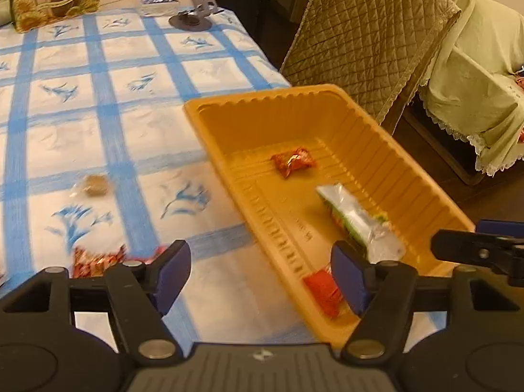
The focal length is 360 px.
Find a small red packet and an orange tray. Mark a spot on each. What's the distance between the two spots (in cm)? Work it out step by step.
Small red packet: at (292, 160), depth ≈ 40.3 cm
Orange tray: at (386, 155), depth ≈ 39.6 cm
Gap in the image plane ≈ 11.1 cm
Depth gap = 40.3 - 39.6 = 0.7 cm
Distance = √(gap in the image plane² + depth gap²) = √(11.1² + 0.7²) = 11.1 cm
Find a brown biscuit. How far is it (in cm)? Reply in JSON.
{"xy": [96, 186], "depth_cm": 32.5}
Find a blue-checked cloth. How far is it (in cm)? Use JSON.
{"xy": [33, 107], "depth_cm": 39.8}
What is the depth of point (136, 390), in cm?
4.7
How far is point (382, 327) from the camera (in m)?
0.066
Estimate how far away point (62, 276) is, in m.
0.083
